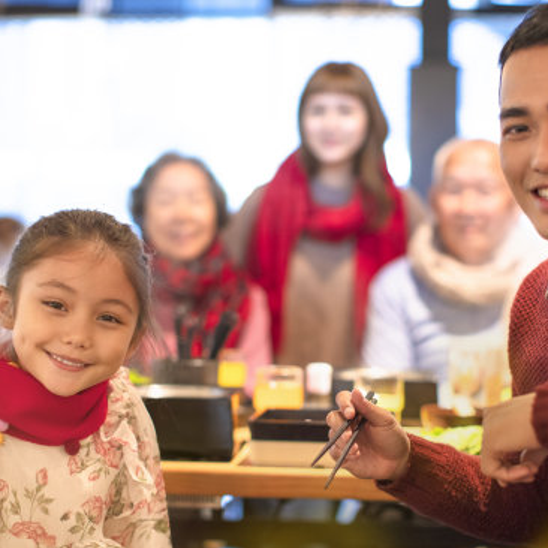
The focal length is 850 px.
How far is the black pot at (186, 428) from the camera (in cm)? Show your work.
Edge pixels: (140, 395), (232, 395)
Real size ≈ 16.7 cm
Size in pixels = 232 - 140 = 92 px
Depth = focal length · real size / size in pixels = 850 · 16.7 / 92 = 154.3 cm
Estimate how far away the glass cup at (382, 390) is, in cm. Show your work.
Edge pixels: (355, 371), (404, 407)
Real size ≈ 12.7 cm
Size in pixels = √((404 - 355)² + (407 - 371)²) = 61 px
Depth = focal length · real size / size in pixels = 850 · 12.7 / 61 = 177.0 cm
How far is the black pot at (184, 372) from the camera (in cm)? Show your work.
Edge pixels: (151, 371), (217, 373)
Real size ≈ 14.4 cm
Size in pixels = √((217 - 151)² + (373 - 371)²) = 66 px
Depth = focal length · real size / size in pixels = 850 · 14.4 / 66 = 185.5 cm
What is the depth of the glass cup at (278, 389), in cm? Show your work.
Edge pixels: (253, 389), (304, 389)
Real size ≈ 11.2 cm
Size in pixels = 304 - 253 = 51 px
Depth = focal length · real size / size in pixels = 850 · 11.2 / 51 = 186.7 cm
